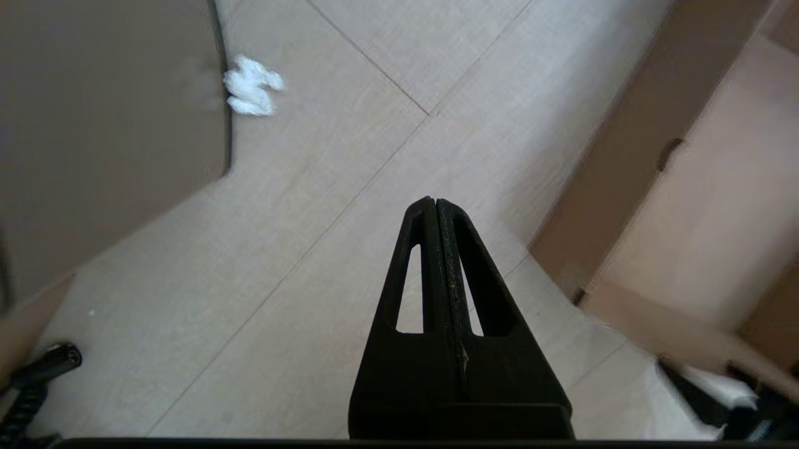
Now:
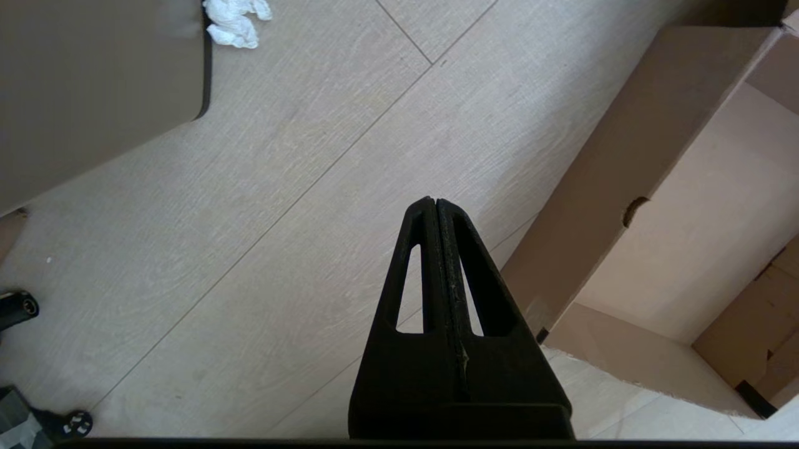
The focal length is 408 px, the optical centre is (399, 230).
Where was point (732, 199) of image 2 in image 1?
[734, 218]
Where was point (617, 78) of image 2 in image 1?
[603, 113]
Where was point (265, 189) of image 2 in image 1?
[283, 237]
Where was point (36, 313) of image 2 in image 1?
[80, 363]
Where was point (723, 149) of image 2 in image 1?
[716, 172]
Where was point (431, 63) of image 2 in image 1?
[427, 114]
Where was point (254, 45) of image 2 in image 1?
[269, 111]
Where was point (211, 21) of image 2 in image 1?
[230, 94]
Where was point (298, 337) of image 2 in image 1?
[320, 376]
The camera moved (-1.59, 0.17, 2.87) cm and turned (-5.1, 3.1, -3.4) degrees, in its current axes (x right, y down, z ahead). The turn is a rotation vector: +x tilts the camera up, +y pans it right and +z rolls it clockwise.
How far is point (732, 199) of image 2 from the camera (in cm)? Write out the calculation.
Match in image 1: (734, 218)
Lens distortion: small
Corrected for the turn = (734, 218) rotated by (5.1, -3.1, 3.4) degrees = (701, 201)
Shift in x = 701 - 732 = -31 px
Pixels from centre = 701 - 399 = 302 px
Depth = (focal length * move right - pixels from centre * move ahead) / shift = (408 * (-1.59) - 302 * 2.87) / (-31) = (-648.72 - 866.74) / (-31) = -1515.46 / (-31) = 48.9 cm
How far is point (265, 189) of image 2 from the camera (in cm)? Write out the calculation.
Match in image 1: (283, 237)
Lens distortion: small
Corrected for the turn = (283, 237) rotated by (5.1, -3.1, 3.4) degrees = (259, 193)
Shift in x = 259 - 265 = -6 px, too small to triangulate
Depth by eye ≈ 44.2 cm
